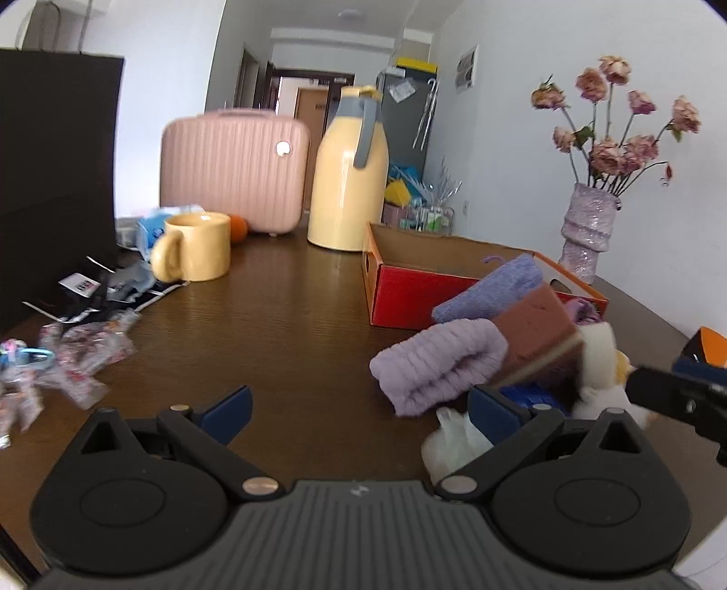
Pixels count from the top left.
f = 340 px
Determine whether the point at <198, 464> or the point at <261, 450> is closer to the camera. the point at <198, 464>
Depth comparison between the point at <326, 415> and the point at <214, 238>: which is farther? the point at <214, 238>
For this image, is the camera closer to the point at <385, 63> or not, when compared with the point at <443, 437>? no
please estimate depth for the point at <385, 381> about 253 millimetres
